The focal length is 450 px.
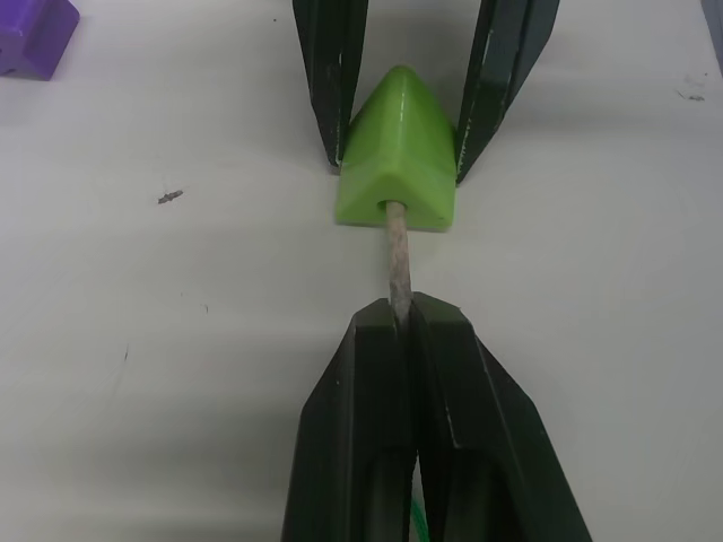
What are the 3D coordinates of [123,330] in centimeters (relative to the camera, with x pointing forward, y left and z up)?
(11.2, 6.1, -1.5)

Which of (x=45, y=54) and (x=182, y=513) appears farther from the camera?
(x=45, y=54)

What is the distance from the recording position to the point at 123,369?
4.26 inches

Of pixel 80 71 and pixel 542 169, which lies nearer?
pixel 542 169

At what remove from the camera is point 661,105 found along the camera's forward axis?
0.13 meters

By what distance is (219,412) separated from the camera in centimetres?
10.3

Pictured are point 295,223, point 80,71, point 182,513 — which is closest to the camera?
point 182,513

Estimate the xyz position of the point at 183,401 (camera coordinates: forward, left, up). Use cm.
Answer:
(10.4, 4.2, -3.1)

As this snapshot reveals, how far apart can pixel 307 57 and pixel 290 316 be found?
6.3 centimetres

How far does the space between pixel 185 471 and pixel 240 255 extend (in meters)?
0.05

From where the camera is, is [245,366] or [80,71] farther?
[80,71]

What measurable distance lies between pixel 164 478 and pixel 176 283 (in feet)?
0.15

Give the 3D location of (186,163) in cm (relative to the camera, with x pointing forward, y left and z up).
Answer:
(13.0, 5.2, 3.1)

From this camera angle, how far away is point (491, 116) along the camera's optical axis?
106 millimetres

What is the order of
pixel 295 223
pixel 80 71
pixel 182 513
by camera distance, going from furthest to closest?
1. pixel 80 71
2. pixel 295 223
3. pixel 182 513

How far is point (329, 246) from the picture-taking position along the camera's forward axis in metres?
0.12

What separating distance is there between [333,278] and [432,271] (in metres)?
0.03

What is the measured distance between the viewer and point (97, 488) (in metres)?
0.10

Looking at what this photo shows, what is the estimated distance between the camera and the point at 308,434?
0.206 feet

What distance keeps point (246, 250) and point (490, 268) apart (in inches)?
2.50

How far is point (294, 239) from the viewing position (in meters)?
0.12

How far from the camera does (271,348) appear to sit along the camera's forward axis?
0.11 m

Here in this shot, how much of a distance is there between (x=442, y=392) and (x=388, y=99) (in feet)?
0.24
